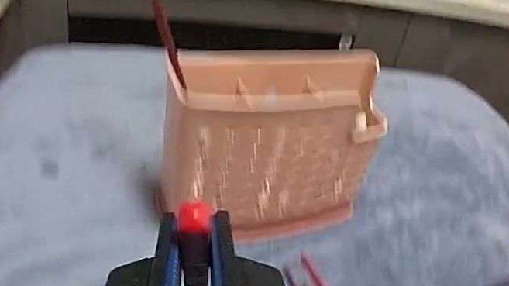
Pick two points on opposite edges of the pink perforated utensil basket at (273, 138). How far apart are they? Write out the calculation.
Actual size ~ 16.3 cm
Edges: (272, 52), (274, 235)
Size in the image = sqrt((274 - 272)**2 + (235 - 52)**2) = 183 px
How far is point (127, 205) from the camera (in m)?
0.43
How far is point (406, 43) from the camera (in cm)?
99.8
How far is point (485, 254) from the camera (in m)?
0.40
